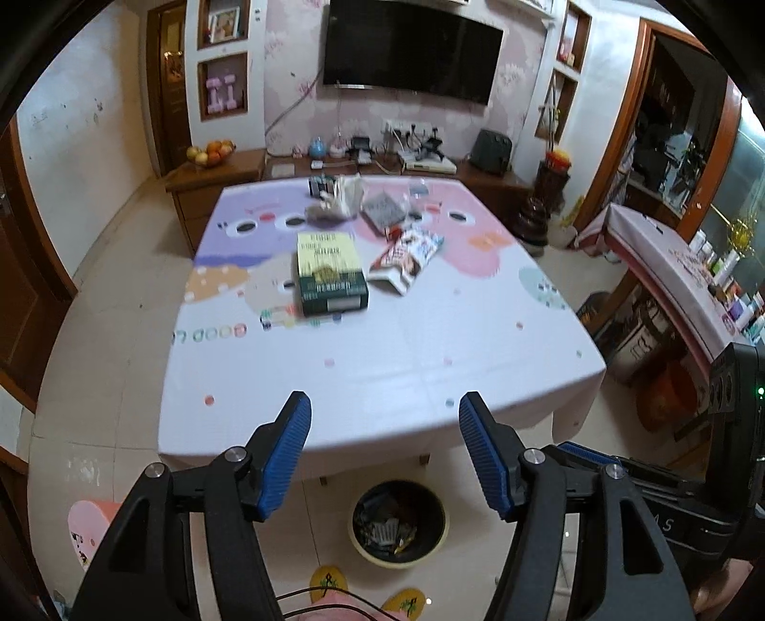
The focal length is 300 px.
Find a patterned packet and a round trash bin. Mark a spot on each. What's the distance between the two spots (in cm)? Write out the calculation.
Patterned packet: at (412, 251), depth ≈ 46.3 cm
Round trash bin: at (397, 522), depth ≈ 71.3 cm
Offset in the image plane ≈ 69.5 cm
Depth offset = 71.3 - 46.3 = 25.0 cm
Straight-line distance = √(offset in the image plane² + depth offset²) = √(69.5² + 25.0²) = 73.9 cm
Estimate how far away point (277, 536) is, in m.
0.668
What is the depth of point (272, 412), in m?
0.296
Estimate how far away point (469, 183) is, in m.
1.591
